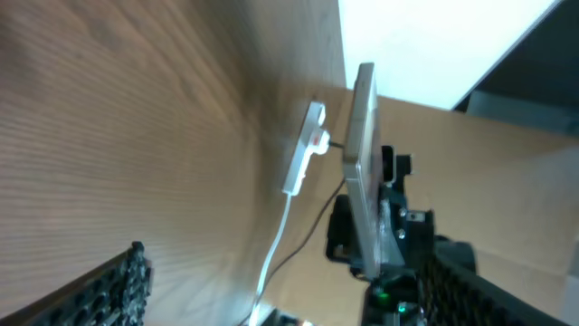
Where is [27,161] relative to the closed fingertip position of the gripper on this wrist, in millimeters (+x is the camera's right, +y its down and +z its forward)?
(-130, -35, 49)

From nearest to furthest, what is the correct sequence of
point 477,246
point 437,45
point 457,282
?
1. point 457,282
2. point 437,45
3. point 477,246

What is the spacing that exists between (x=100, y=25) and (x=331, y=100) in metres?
0.761

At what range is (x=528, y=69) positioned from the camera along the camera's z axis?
66.0 centimetres

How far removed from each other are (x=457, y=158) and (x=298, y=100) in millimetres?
654

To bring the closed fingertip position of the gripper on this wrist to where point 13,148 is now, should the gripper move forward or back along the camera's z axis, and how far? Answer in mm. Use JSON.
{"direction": "forward", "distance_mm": 41}

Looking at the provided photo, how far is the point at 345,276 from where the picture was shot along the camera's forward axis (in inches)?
37.50

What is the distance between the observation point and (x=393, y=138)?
39.19 inches

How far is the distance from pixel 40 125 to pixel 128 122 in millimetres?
54

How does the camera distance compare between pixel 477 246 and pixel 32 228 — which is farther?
pixel 477 246

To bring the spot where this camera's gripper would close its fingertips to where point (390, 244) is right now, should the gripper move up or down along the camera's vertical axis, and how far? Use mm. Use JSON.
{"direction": "down", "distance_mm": 35}

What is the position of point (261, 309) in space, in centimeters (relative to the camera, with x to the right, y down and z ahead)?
(-8.4, 39.6, 79.5)

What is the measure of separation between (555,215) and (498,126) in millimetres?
305

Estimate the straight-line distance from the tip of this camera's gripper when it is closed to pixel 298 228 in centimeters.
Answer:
87.9

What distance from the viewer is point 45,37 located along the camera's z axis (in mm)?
135

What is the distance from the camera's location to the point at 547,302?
82.4cm

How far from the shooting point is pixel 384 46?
0.748 metres

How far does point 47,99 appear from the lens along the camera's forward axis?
144 mm

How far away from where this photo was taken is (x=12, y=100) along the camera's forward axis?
0.130 meters

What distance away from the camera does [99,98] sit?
0.559ft

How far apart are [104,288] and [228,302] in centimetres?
51.1

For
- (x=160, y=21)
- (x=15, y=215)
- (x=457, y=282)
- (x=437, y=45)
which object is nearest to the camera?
(x=457, y=282)

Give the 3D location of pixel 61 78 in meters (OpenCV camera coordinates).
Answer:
(-0.117, -0.043, 0.147)

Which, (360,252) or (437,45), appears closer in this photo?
(360,252)

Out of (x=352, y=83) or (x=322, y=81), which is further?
(x=352, y=83)

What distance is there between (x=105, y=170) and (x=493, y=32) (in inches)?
27.48

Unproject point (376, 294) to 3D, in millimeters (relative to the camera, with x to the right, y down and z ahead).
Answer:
(97, 150, 335)
